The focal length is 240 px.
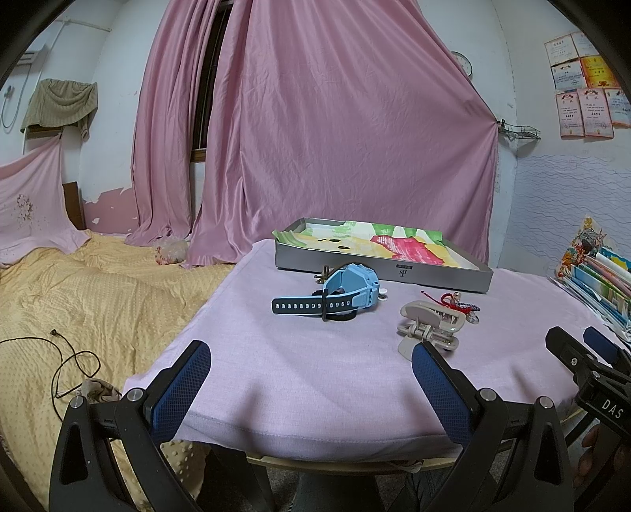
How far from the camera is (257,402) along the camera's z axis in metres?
0.141

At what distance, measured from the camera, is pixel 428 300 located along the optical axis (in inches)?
11.46

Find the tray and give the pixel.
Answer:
(378, 271)

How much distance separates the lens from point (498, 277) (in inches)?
15.79

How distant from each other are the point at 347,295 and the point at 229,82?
1.278m

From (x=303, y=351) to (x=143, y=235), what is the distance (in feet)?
5.574

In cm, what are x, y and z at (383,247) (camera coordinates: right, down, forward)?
(14.8, -5.5, 48.7)

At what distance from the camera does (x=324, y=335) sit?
213 millimetres

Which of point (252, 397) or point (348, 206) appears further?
point (348, 206)

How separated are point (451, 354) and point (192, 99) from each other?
1614mm

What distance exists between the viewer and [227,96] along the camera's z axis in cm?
92.4

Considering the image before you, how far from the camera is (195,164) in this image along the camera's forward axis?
4.093 feet

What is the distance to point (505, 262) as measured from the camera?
1.200 metres

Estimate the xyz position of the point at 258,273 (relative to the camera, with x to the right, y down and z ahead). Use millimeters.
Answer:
(-73, -2, 327)

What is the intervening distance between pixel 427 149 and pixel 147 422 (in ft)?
4.389

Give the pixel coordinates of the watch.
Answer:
(335, 294)

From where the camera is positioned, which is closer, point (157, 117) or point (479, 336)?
point (479, 336)

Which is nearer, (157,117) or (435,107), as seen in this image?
(435,107)

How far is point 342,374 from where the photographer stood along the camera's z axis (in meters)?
0.171
